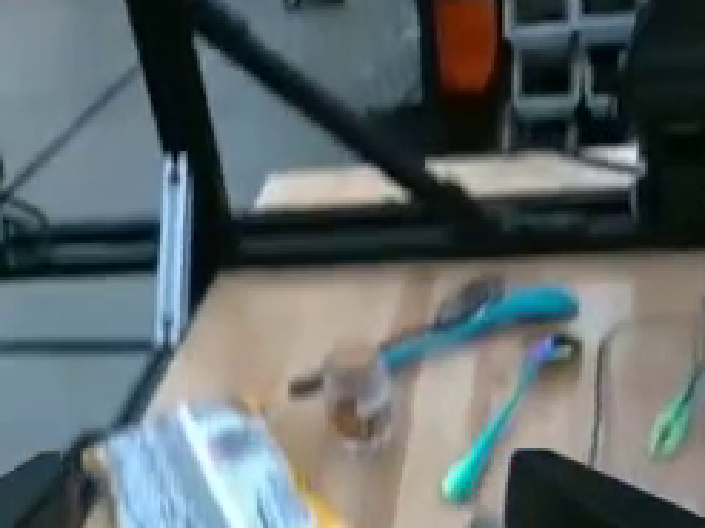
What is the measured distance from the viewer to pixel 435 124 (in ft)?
9.602

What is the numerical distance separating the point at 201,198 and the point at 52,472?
66.2 centimetres

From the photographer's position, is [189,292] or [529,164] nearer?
[189,292]

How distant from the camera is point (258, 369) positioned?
65.1cm

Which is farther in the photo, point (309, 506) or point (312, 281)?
point (312, 281)

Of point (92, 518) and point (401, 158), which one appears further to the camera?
point (401, 158)

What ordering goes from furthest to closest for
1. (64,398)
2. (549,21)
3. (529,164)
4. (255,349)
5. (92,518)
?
(549,21) > (64,398) > (529,164) > (255,349) > (92,518)

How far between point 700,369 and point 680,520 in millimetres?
538

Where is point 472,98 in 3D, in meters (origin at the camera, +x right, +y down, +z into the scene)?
(0.334, -0.479, 2.829)

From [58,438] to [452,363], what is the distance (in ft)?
5.032

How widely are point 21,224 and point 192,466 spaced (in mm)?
439

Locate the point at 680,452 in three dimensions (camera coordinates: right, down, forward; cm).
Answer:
(17.6, 10.4, 53.2)

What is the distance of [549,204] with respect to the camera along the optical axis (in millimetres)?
759

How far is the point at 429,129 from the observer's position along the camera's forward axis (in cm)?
294.9

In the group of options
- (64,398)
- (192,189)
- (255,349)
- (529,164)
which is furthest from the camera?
(64,398)

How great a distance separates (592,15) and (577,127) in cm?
26.3

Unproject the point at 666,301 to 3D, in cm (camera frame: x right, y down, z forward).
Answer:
(20.7, 2.7, 66.3)

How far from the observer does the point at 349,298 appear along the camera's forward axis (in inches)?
28.34

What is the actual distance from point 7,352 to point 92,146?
4.462ft

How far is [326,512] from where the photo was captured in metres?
0.491

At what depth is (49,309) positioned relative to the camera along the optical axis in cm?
245.1

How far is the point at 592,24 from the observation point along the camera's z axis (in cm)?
221.4

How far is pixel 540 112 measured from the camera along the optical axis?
2352 millimetres
